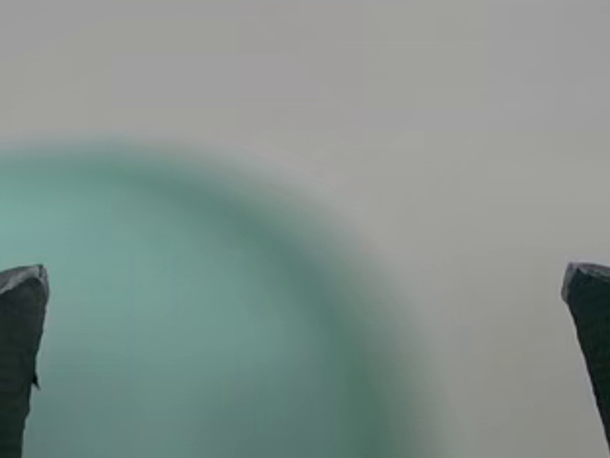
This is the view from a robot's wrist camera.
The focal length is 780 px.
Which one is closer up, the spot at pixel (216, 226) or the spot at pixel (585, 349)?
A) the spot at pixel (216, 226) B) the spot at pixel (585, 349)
B
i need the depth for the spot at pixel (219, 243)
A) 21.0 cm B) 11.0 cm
A
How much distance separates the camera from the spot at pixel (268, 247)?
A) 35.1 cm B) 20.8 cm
B
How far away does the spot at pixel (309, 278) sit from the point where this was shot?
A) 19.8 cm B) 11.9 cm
A
